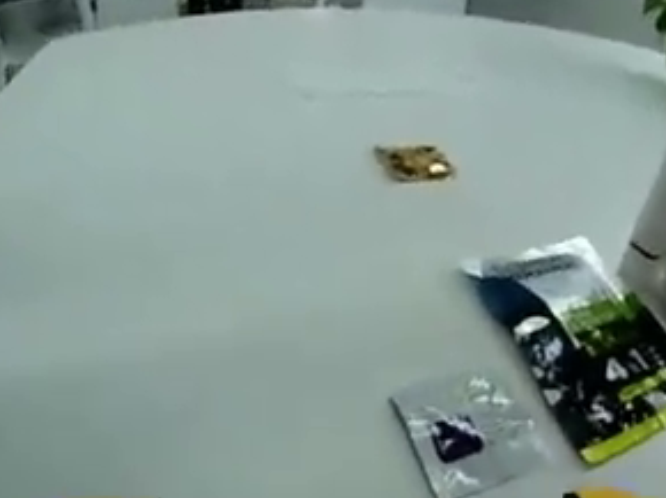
> What is the distance between the camera and the spot at (182, 111) in inches? A rough figure will do.
Roughly 20 inches
> Between the spot at (485, 180) and the white tabletop near (182, 235), which is further from where the shot was taken?
The spot at (485, 180)
> i need the depth for the spot at (634, 278)
(Unit: inches) A rough figure will do.
Roughly 12 inches
> Checking: how far is the spot at (584, 402) from the white tabletop near (182, 235) in inches? A rough figure will do.
Roughly 11 inches
> How much farther into the scene does the spot at (428, 26) lie than the spot at (584, 402) in inches? A rough figure will do.
Roughly 29 inches
